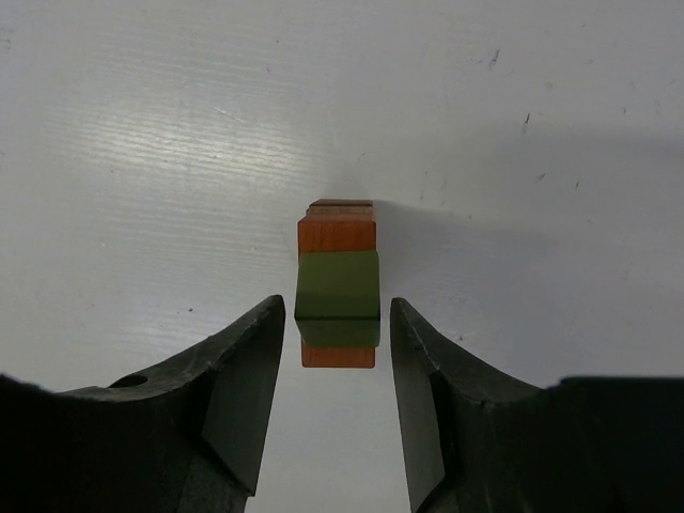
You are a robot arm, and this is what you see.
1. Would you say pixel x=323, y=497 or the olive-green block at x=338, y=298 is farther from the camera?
Pixel x=323, y=497.
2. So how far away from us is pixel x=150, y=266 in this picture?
0.241 m.
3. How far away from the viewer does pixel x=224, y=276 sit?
0.241 m.
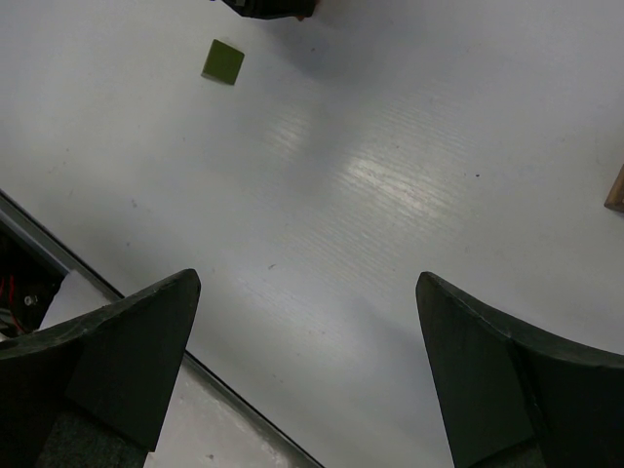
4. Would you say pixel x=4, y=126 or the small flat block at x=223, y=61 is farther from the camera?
Pixel x=4, y=126.
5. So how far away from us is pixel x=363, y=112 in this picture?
0.292 m.
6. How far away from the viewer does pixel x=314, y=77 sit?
0.308 m.
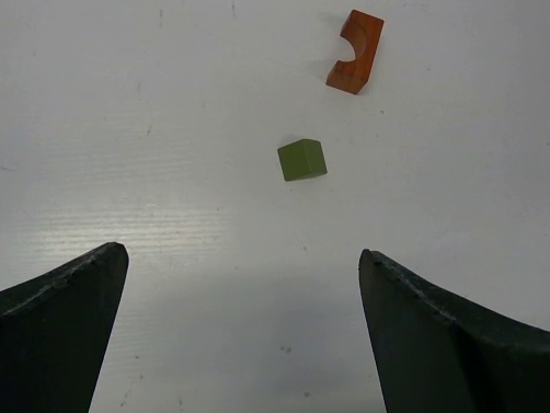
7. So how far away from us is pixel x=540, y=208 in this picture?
0.404 m.
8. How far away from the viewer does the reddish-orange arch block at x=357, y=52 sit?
0.386 m.
